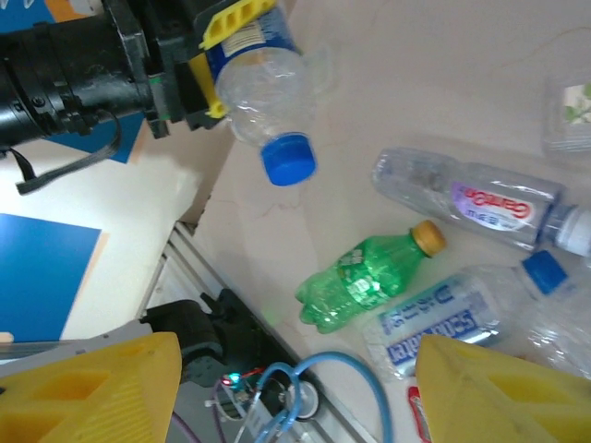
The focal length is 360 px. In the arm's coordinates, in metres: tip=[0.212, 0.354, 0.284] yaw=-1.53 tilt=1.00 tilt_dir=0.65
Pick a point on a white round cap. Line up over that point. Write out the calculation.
White round cap: pixel (573, 239)
Where the gripper would land: (515, 338)
Offset right in the image ≈ 0.048 m
Offset up in the image ≈ 0.064 m
Image right, in the arm's axes = (cos(yaw), sin(yaw)) = (cos(-1.53), sin(-1.53)) = (0.041, -0.999)
Image up, in the arm's axes = (-sin(yaw), cos(yaw)) = (0.999, 0.041)
Move = offset right * image right + offset up * image up = 0.048 * (0.041, -0.999) + 0.064 * (0.999, 0.041) = (0.066, -0.045) m
Target = tip + move = (0.212, 0.354) + (0.066, -0.045) = (0.278, 0.309) m
Distance to move = sqrt(0.066^2 + (-0.045)^2) = 0.080 m
Lined up before moving (within 0.02 m)? 0.080 >= 0.02, so no
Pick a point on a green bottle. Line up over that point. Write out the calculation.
Green bottle: pixel (374, 272)
Where the gripper would land: (515, 338)
Offset right in the image ≈ -0.099 m
Offset up in the image ≈ 0.055 m
Image right, in the arm's axes = (cos(yaw), sin(yaw)) = (cos(-1.53), sin(-1.53)) = (0.041, -0.999)
Image up, in the arm's axes = (-sin(yaw), cos(yaw)) = (0.999, 0.041)
Move = offset right * image right + offset up * image up = -0.099 * (0.041, -0.999) + 0.055 * (0.999, 0.041) = (0.051, 0.101) m
Target = tip + move = (0.212, 0.354) + (0.051, 0.101) = (0.263, 0.455) m
Distance to move = sqrt(0.051^2 + 0.101^2) = 0.113 m
Lined up before moving (within 0.02 m)? 0.113 >= 0.02, so no
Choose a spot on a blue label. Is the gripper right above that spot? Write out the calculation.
Blue label: pixel (268, 31)
Where the gripper would land: (515, 338)
Offset right in the image ≈ -0.061 m
Offset up in the image ≈ 0.174 m
Image right, in the arm's axes = (cos(yaw), sin(yaw)) = (cos(-1.53), sin(-1.53)) = (0.041, -0.999)
Image up, in the arm's axes = (-sin(yaw), cos(yaw)) = (0.999, 0.041)
Move = offset right * image right + offset up * image up = -0.061 * (0.041, -0.999) + 0.174 * (0.999, 0.041) = (0.171, 0.068) m
Target = tip + move = (0.212, 0.354) + (0.171, 0.068) = (0.383, 0.422) m
Distance to move = sqrt(0.171^2 + 0.068^2) = 0.184 m
Lined up (within 0.02 m)? 0.184 >= 0.02, so no
